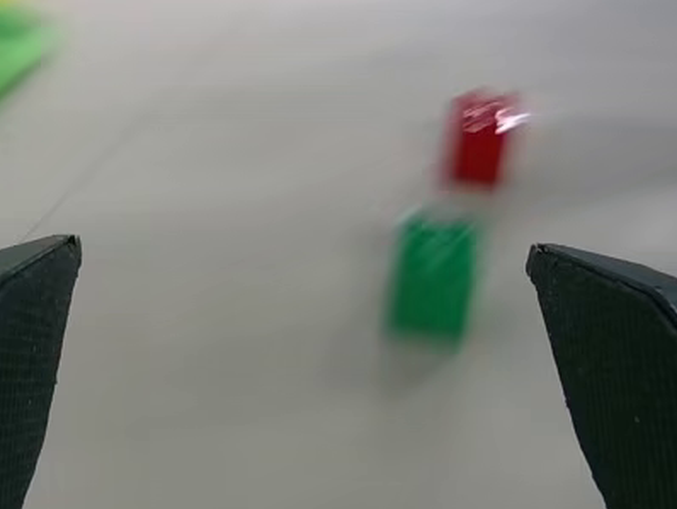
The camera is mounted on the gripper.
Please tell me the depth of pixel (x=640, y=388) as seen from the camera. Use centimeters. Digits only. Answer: 7.9
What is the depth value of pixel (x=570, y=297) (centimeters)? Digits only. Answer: 9.6
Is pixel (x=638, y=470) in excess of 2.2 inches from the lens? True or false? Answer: True.
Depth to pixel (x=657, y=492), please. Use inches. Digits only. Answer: 3.0
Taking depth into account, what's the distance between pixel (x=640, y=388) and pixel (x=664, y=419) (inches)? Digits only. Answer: 0.2
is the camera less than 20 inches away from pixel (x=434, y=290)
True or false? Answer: True.
